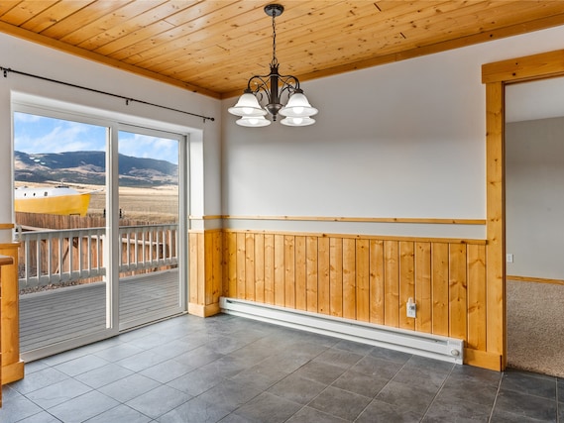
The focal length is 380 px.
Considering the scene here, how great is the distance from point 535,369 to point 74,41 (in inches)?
174

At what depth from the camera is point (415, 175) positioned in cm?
325

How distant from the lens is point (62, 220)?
344 centimetres

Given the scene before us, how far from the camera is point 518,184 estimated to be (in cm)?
595

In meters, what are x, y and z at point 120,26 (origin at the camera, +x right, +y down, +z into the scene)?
(-1.19, -1.36, 2.75)

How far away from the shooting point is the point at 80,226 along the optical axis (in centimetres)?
362

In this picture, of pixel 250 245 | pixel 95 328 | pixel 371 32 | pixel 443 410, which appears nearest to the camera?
pixel 443 410

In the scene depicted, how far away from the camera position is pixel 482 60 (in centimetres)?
296

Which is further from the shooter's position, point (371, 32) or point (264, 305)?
point (264, 305)

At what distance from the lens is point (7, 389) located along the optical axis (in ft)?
8.32

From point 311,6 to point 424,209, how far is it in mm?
1839

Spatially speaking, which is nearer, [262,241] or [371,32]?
[371,32]

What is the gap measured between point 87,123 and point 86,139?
0.48 ft

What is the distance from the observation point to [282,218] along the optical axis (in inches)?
158

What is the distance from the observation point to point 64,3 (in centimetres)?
242

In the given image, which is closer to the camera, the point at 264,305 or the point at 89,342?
the point at 89,342

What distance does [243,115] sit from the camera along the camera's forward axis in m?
2.38

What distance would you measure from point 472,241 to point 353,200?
1.07 m

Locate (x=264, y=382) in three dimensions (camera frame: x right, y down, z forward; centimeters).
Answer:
(-13, 122, 267)

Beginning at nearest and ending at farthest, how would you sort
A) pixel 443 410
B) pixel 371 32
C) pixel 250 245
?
pixel 443 410
pixel 371 32
pixel 250 245

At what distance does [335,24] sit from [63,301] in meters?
3.68

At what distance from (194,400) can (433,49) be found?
127 inches

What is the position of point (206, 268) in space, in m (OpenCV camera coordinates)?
(-0.86, 0.65, 4.26)
